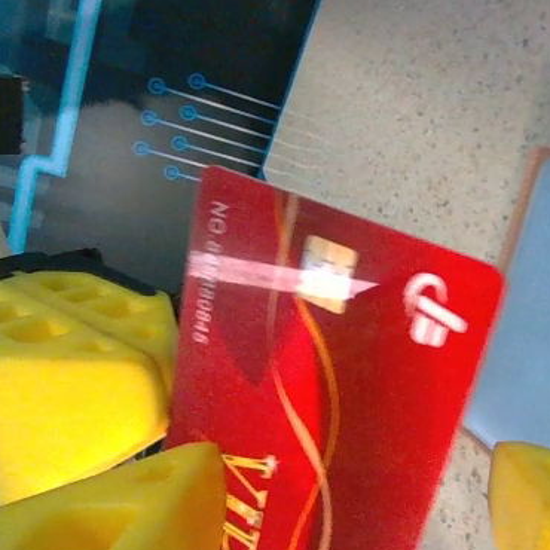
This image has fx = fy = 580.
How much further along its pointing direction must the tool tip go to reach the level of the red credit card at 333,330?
0.7 cm
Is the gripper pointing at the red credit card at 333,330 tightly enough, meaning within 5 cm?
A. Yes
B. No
A
